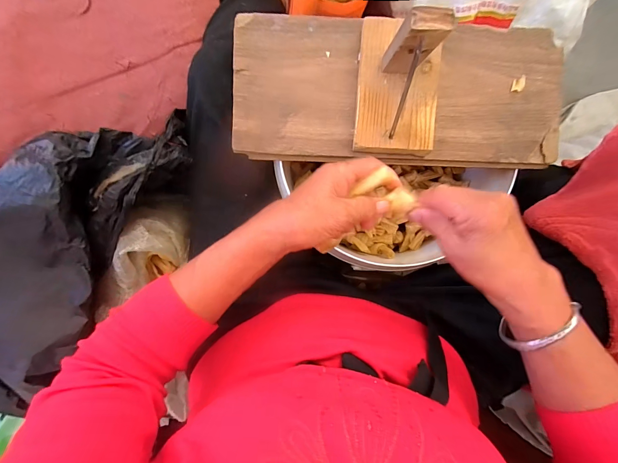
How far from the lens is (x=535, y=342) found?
0.800ft

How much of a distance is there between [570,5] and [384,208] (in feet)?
1.358

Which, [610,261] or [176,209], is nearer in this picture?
[610,261]

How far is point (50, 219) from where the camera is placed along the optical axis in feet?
1.126

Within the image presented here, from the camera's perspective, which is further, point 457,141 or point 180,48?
point 180,48

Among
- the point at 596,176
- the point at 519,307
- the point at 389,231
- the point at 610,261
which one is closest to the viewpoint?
the point at 519,307

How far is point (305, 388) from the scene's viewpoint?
0.742 feet

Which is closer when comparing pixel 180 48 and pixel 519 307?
pixel 519 307

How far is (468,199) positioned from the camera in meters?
0.247

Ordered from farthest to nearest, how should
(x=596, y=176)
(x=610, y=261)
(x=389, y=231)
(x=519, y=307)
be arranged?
(x=389, y=231) > (x=596, y=176) > (x=610, y=261) > (x=519, y=307)

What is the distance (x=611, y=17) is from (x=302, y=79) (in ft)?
2.494

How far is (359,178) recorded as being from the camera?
28.1 centimetres

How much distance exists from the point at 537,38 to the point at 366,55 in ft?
0.675

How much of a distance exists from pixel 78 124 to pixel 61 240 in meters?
0.216

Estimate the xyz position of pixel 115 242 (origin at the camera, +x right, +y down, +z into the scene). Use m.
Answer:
(-0.245, 0.015, 0.395)

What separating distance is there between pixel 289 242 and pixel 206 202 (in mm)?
192

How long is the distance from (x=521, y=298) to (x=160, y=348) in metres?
0.302

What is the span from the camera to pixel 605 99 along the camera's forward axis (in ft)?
2.133

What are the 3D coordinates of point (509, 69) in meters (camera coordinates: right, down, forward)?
(0.236, -0.191, 0.358)

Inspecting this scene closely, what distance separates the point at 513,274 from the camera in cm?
24.0

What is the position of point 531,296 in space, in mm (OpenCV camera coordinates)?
(179, 52, 240)

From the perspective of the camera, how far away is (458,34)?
1.190 feet

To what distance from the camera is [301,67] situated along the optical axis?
1.198ft
